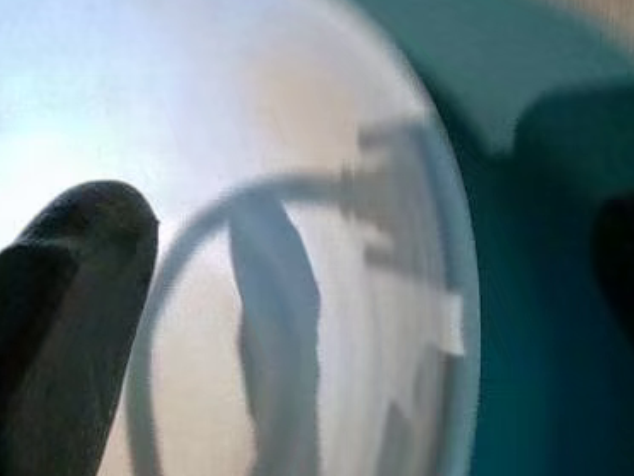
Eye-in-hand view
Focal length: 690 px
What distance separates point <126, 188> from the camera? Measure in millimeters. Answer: 105 mm.
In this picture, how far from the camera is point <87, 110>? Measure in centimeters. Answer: I'd estimate 15.4 cm.
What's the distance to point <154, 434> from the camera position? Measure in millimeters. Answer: I'd estimate 145 mm.
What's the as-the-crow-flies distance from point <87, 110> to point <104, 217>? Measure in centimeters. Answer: roughly 7.4 cm
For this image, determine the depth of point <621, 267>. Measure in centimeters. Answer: About 9.6 cm from the camera.
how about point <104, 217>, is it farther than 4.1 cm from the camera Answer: Yes.
